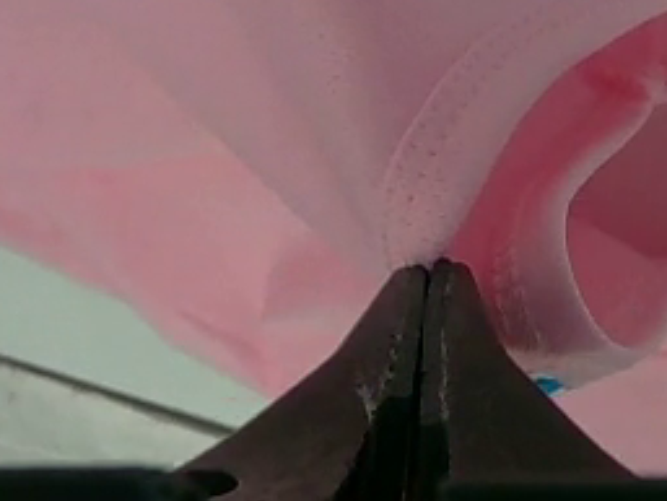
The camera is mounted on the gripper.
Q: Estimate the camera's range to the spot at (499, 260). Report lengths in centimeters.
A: 16.2 cm
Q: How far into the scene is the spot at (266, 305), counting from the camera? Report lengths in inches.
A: 14.8 in
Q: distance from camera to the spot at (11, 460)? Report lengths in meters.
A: 0.546 m
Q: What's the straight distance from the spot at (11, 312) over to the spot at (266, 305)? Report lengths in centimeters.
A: 15.2 cm
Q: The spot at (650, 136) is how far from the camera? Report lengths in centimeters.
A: 27.4 cm
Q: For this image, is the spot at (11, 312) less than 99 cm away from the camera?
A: Yes
